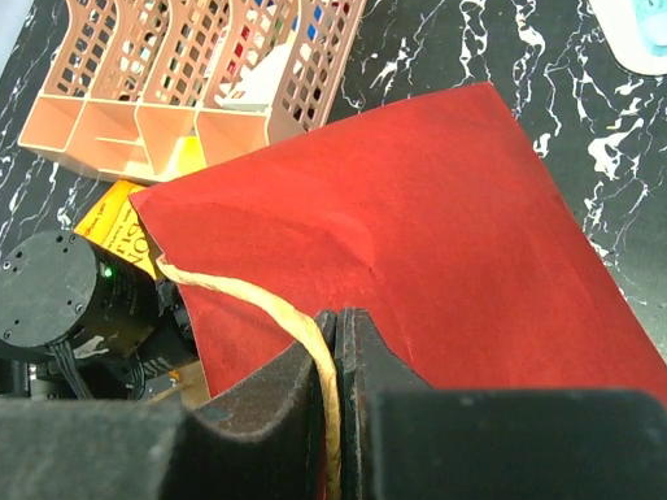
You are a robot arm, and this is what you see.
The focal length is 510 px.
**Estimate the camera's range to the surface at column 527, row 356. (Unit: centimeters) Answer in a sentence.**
From where the picture was taken, the surface at column 527, row 356 is about 22cm away.

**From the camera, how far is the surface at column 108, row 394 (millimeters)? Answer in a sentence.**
The range from the camera to the surface at column 108, row 394 is 303mm.

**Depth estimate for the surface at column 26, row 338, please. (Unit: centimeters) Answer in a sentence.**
The range from the camera to the surface at column 26, row 338 is 23cm.

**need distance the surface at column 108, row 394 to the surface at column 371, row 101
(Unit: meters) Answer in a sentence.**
The actual distance between the surface at column 108, row 394 and the surface at column 371, row 101 is close to 0.36m.

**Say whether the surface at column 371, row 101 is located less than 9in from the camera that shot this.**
no

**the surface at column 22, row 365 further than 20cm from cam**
yes

